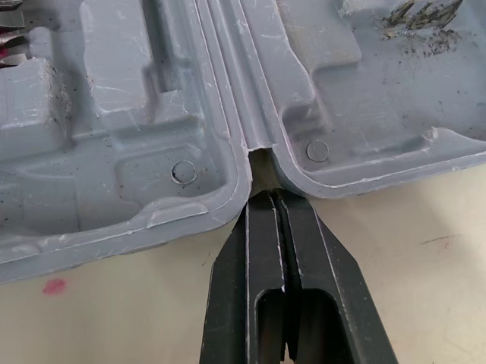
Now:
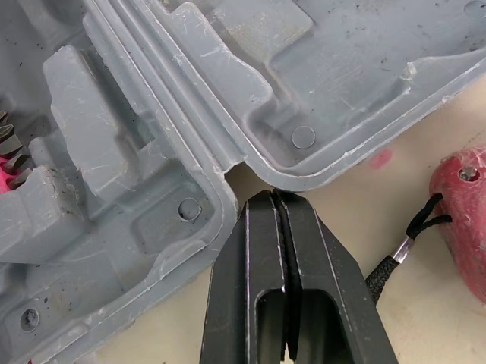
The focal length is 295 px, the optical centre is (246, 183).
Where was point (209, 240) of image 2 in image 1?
moved
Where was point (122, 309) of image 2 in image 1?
moved
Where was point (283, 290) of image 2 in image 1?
on the gripper
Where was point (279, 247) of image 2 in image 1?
on the gripper
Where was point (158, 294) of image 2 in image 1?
moved
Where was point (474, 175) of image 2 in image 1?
out of view
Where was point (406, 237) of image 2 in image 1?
out of view
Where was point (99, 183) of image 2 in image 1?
moved
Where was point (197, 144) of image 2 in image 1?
moved
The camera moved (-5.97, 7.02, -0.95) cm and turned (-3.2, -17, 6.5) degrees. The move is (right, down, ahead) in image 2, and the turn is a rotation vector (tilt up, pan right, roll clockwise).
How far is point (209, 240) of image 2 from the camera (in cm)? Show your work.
Match in image 1: it moved, so can't triangulate
Estimated depth ≈ 8.2 cm
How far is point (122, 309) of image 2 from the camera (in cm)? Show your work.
Match in image 1: it moved, so can't triangulate
Estimated depth ≈ 8.2 cm
